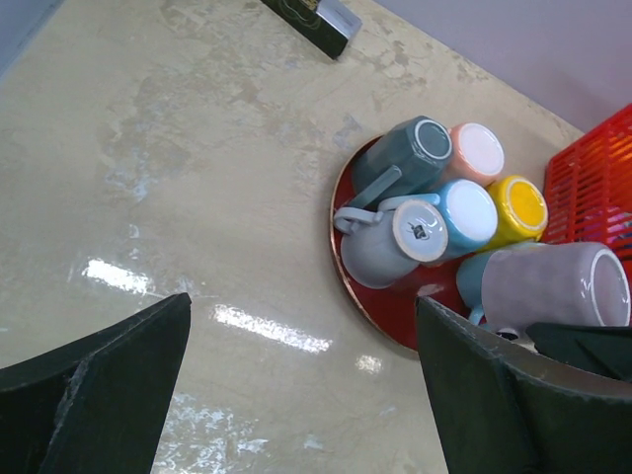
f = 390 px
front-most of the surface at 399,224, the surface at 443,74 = surface at 399,224
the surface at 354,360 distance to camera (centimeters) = 42.5
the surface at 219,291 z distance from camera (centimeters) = 39.0
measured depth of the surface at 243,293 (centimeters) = 39.9
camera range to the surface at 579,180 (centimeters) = 56.0
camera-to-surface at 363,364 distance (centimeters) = 42.8
